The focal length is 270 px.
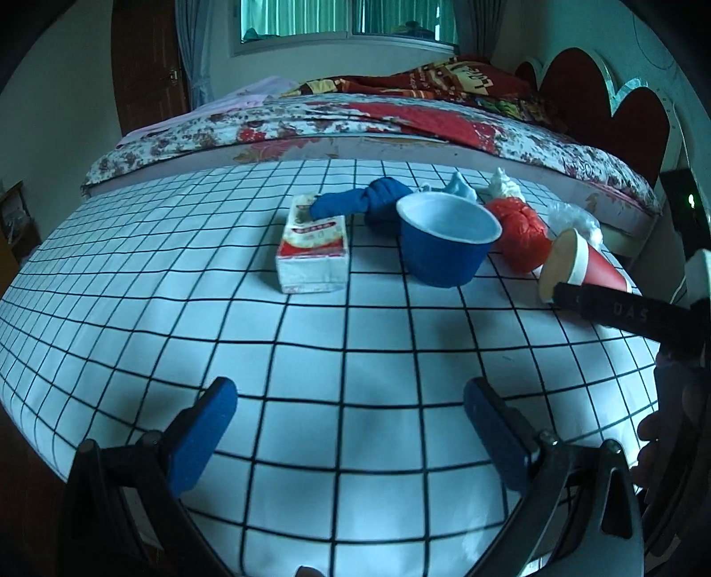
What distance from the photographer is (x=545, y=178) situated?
1.494ft

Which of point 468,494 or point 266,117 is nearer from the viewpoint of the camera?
point 468,494

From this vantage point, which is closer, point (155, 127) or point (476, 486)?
point (476, 486)

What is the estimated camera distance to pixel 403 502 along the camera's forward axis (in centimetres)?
10.5

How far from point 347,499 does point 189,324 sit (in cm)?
16.3

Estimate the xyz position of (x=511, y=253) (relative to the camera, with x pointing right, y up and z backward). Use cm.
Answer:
(14.8, 4.4, -21.1)

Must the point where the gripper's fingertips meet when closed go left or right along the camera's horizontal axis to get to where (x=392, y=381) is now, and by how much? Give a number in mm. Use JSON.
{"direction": "right", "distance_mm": 27}

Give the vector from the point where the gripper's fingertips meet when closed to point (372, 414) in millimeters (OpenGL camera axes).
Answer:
(14, -27, -9)

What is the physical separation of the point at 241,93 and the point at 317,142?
1213mm

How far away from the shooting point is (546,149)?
1.406 feet

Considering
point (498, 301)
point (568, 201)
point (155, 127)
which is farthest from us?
point (155, 127)

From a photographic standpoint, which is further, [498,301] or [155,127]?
[155,127]

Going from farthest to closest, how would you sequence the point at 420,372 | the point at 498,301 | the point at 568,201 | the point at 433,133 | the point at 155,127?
1. the point at 155,127
2. the point at 568,201
3. the point at 433,133
4. the point at 498,301
5. the point at 420,372

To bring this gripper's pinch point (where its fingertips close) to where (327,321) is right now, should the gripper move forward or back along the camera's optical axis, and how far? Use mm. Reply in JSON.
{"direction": "forward", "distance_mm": 56}

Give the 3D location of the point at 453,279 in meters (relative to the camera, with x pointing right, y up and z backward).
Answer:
(0.082, 0.018, -0.200)

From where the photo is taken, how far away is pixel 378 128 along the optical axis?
1.471ft

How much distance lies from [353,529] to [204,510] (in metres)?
0.077

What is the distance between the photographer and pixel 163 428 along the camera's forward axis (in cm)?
12.6

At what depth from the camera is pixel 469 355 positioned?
0.164 metres

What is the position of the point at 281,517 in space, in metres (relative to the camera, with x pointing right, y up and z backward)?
(-0.032, -0.105, -0.099)

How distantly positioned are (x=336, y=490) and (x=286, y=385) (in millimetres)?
67

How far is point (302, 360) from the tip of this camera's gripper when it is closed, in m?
0.043

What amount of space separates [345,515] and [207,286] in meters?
0.200

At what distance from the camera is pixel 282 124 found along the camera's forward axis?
0.446 metres

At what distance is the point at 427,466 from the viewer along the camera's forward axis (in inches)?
4.61

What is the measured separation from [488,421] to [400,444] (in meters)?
0.060

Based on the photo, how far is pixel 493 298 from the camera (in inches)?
7.82
